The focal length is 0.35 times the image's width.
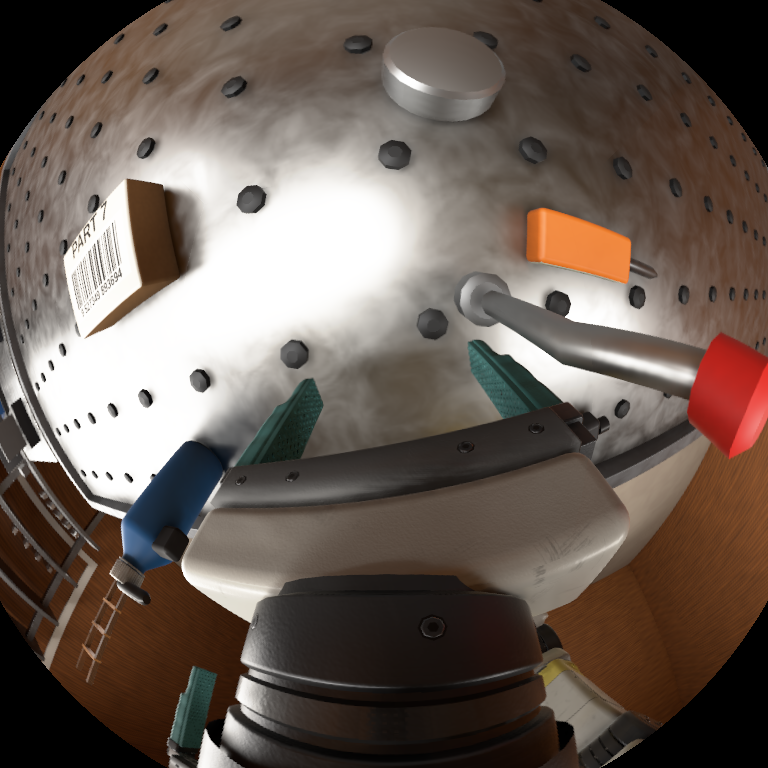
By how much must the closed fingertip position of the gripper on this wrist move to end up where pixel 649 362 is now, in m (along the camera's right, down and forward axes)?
(0.066, 0.001, -0.140)

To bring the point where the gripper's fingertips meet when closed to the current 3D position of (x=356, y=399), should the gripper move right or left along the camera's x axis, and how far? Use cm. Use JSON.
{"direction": "left", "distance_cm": 3.3}

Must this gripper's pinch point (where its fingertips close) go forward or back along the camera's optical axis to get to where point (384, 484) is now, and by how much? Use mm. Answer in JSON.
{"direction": "back", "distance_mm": 123}

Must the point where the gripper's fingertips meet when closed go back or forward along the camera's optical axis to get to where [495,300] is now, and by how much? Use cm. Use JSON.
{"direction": "back", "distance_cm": 6.1}

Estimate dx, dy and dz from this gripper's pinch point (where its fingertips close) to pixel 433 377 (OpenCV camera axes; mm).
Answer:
(42, 0, 67)

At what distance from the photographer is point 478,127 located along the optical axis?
0.479 feet

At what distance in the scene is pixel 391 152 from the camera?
156mm

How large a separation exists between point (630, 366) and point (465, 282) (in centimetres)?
11.9

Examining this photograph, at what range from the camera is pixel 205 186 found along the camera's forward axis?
16.7 cm

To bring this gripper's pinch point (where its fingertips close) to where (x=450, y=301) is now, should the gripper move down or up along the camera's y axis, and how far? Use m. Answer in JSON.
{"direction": "up", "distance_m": 0.066}

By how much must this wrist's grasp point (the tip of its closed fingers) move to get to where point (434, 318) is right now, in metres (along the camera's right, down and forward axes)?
(0.037, -0.049, 0.032)

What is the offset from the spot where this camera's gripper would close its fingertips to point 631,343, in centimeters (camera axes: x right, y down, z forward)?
(6.3, -0.5, -13.5)

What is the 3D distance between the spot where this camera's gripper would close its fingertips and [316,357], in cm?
9.4

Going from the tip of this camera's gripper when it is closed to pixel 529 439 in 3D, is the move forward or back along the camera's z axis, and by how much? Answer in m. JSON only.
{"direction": "back", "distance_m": 0.124}

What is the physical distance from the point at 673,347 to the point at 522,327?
61mm

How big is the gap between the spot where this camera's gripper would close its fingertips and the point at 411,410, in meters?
0.093

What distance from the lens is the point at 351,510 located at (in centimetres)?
5.6

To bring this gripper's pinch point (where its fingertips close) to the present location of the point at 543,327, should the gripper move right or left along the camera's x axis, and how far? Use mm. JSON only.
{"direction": "right", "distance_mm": 50}

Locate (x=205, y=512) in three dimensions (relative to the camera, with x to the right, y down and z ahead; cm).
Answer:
(-33.5, 24.1, 37.9)
